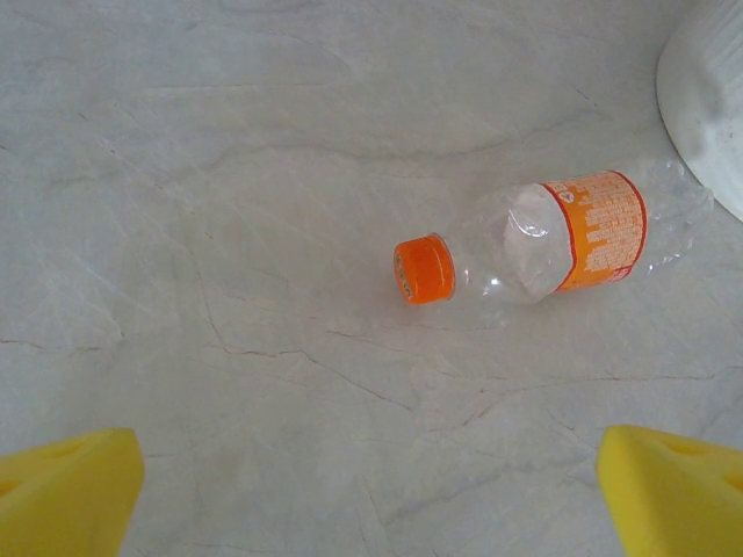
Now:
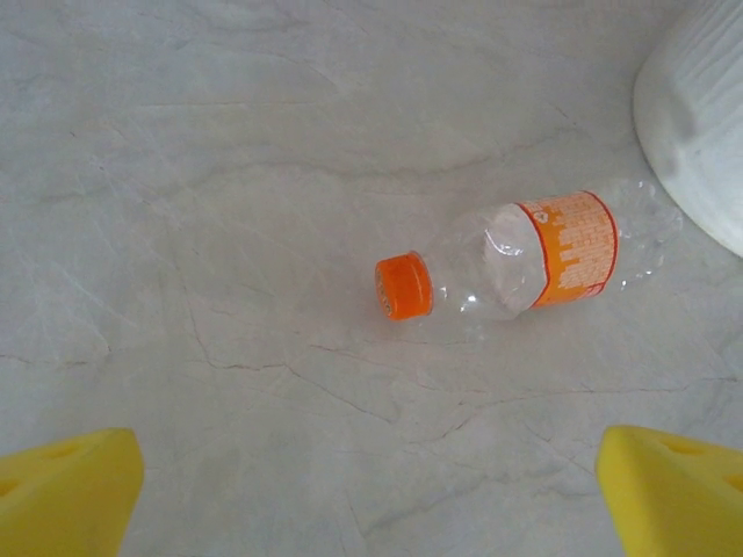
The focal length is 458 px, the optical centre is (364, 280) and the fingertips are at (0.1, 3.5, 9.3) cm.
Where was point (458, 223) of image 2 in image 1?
[479, 205]
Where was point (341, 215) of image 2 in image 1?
[358, 198]
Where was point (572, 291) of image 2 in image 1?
[599, 274]
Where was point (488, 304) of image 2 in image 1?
[511, 288]
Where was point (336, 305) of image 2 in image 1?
[353, 290]
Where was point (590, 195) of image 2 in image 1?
[617, 174]
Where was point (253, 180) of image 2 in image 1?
[267, 163]
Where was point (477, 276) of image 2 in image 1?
[500, 259]
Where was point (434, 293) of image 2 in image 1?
[456, 276]
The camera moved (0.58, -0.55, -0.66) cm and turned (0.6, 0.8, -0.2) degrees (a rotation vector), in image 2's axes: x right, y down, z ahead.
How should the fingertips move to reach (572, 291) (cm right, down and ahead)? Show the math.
Match in image 1: (599, 274)
Lens distortion: small
With the camera's turn undone = (599, 274) rotated by (-0.6, -0.8, 0.2) degrees = (591, 280)
Parallax in x = 591 - 572 = 19 px
Pixels from centre = 591 - 364 = 227 px
Depth = (focal length × move right - pixels from centre × move ahead) / parallax = (458 × 0.58 - 227 × (-0.66)) / 19 = (265.64 - (-149.82)) / 19 = 415.46 / 19 = 21.9 cm
Right of the camera = (x - centre x) × depth / focal length = (572 - 364) × 21.9 / 458 = 9.9 cm
Down from the camera = (y - centre y) × depth / focal length = (291 - 280) × 21.9 / 458 = 0.5 cm
From the fingertips = (right, down, depth) - fingertips = (9.9, 0.5, 21.9) - (0.1, 3.5, 9.3) = (9.8, -3.0, 12.6) cm
Between the fingers? no
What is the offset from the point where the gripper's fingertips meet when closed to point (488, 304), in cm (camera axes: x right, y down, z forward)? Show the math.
Match in image 1: (511, 288)
Lens distortion: small
With the camera's turn undone = (511, 288) rotated by (-0.6, -0.8, 0.2) degrees = (504, 293)
Parallax in x = 504 - 488 = 16 px
Pixels from centre = 504 - 364 = 140 px
Depth = (focal length × move right - pixels from centre × move ahead) / parallax = (458 × 0.58 - 140 × (-0.66)) / 16 = (265.64 - (-92.4)) / 16 = 358.04 / 16 = 22.4 cm
Right of the camera = (x - centre x) × depth / focal length = (488 - 364) × 22.4 / 458 = 6.1 cm
Down from the camera = (y - centre y) × depth / focal length = (304 - 280) × 22.4 / 458 = 1.2 cm
From the fingertips = (right, down, depth) - fingertips = (6.1, 1.2, 22.4) - (0.1, 3.5, 9.3) = (6.0, -2.3, 13.1) cm
Between the fingers? no
